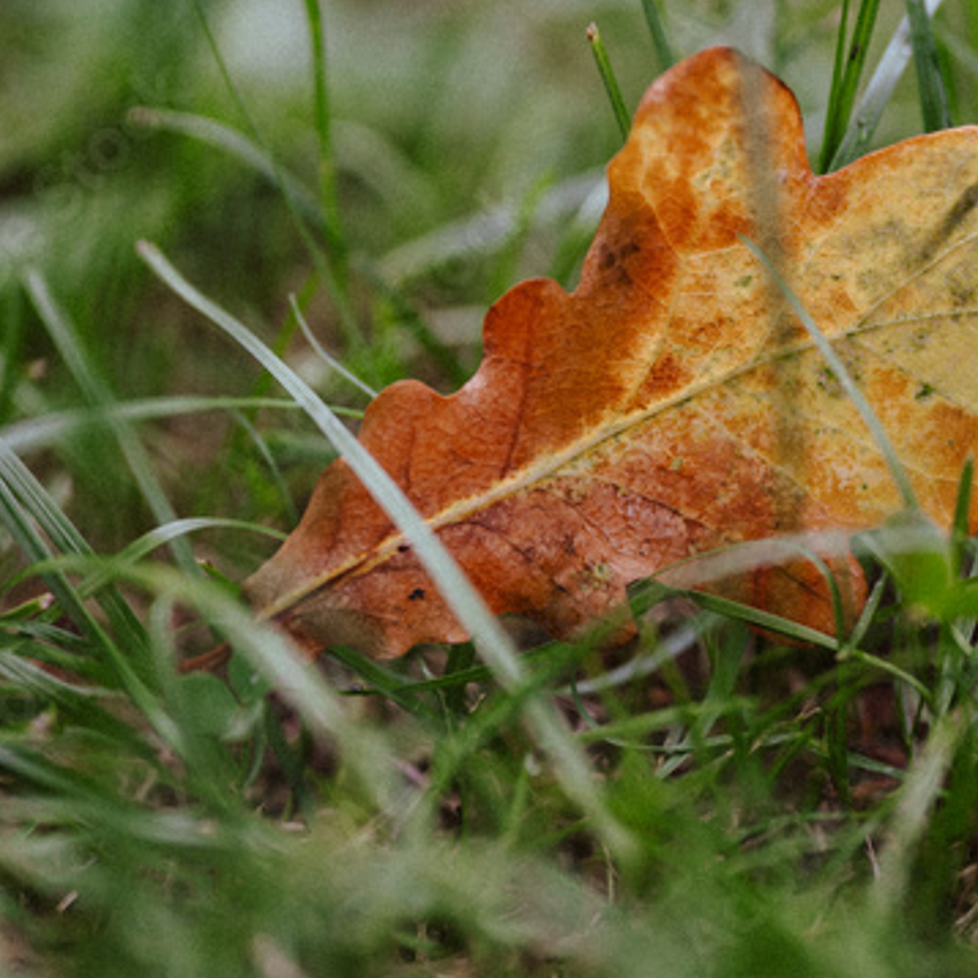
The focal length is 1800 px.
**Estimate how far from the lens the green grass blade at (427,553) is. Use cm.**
14.2

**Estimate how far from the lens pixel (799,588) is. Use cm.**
15.5

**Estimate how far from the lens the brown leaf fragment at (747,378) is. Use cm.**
15.6

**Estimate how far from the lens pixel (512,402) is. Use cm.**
15.9

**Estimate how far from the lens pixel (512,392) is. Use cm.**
15.8

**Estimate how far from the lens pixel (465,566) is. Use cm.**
15.5

